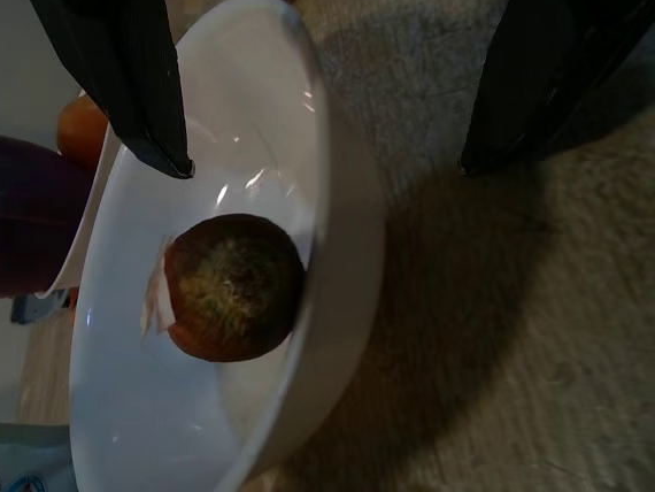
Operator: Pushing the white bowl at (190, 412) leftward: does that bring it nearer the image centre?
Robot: no
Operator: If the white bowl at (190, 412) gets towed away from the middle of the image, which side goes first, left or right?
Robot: left
